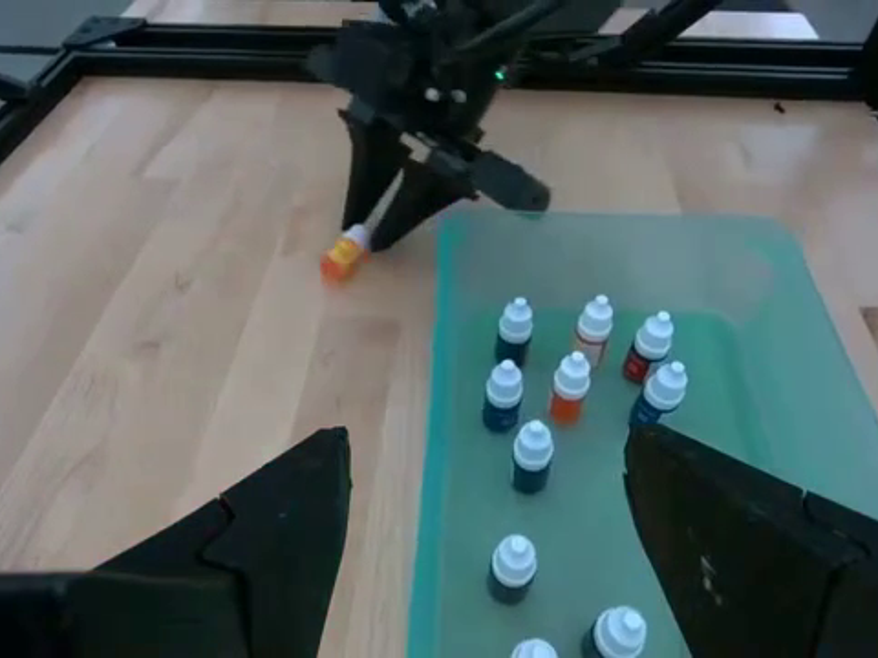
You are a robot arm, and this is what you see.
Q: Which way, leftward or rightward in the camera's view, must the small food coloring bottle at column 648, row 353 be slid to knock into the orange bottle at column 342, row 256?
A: leftward
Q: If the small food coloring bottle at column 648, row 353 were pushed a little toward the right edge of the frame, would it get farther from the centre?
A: yes
